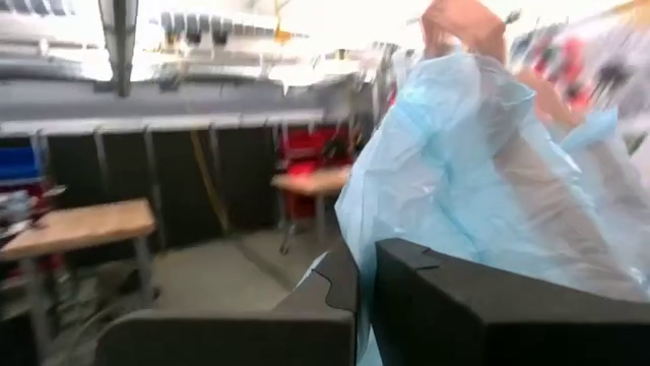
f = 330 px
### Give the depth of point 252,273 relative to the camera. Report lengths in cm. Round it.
354 centimeters

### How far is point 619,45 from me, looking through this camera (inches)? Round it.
32 inches

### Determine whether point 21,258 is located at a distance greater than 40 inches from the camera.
Yes

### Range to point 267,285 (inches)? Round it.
129 inches

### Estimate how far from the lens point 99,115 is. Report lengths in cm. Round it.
399 centimeters

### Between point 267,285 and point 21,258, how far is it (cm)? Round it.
192 centimeters

